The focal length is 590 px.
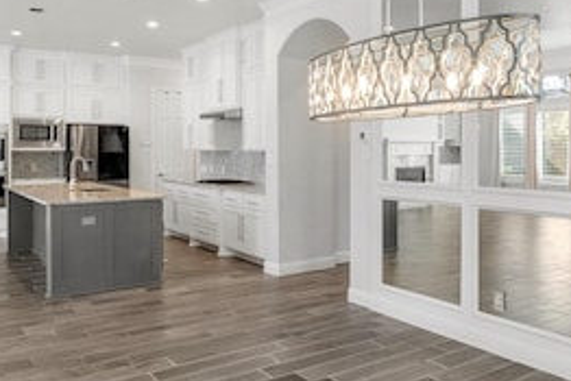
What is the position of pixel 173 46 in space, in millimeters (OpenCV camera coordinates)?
(-1594, -2105, 8497)

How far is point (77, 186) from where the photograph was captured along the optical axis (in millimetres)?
6626

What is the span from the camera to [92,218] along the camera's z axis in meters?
5.45

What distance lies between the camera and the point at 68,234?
533 cm

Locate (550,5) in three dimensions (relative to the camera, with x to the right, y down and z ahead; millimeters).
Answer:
(1633, -1143, 3430)

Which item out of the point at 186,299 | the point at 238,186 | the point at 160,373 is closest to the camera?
the point at 160,373

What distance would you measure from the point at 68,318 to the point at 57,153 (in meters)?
5.30

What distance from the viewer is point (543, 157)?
344cm

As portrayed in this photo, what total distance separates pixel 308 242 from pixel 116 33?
12.4ft

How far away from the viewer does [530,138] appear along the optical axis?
138 inches

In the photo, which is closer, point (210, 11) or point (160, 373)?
point (160, 373)

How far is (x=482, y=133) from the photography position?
3743 mm

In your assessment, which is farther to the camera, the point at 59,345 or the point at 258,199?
the point at 258,199

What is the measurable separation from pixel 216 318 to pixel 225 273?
163 centimetres

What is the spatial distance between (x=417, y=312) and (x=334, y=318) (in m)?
0.63

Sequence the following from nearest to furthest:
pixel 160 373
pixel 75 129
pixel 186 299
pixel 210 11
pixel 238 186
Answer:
pixel 160 373
pixel 186 299
pixel 210 11
pixel 238 186
pixel 75 129

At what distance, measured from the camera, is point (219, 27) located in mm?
7092

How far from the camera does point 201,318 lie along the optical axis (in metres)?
4.60

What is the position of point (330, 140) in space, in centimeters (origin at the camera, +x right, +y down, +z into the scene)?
(51, -56, 634)

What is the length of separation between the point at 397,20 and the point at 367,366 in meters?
2.57

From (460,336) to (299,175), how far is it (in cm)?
267

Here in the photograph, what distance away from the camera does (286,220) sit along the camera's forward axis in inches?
240
